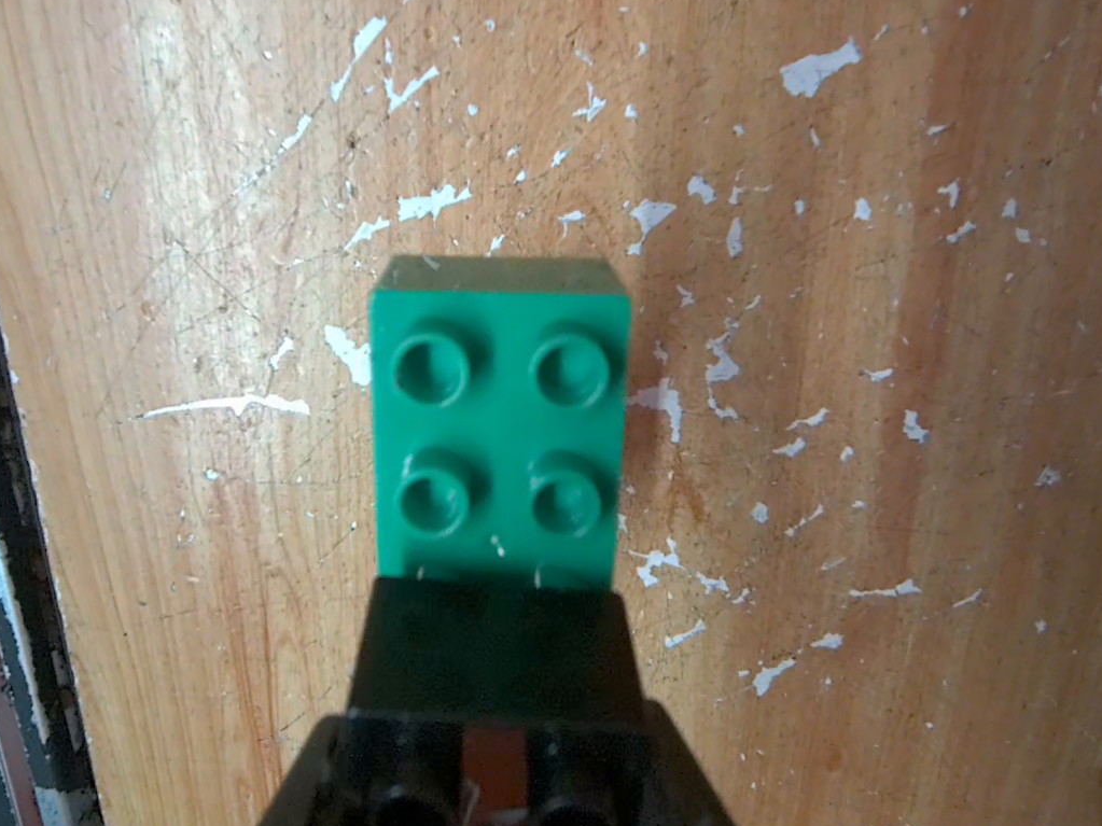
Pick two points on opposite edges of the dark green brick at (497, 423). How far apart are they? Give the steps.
Actual size ≈ 3.2 cm
Endpoints: (372, 421), (625, 426)
Size in the image = √((625 - 372)² + (426 - 421)²) = 253 px
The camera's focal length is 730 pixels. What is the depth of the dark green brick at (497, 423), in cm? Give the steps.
Depth = focal length × actual size / size in the image = 730 × 3.2 / 253 = 9.2 cm
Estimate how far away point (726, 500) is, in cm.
22.3
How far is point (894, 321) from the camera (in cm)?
20.6
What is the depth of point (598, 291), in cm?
8.9
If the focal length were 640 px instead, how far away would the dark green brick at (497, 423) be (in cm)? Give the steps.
Depth = focal length × actual size / size in the image = 640 × 3.2 / 253 = 8.1 cm
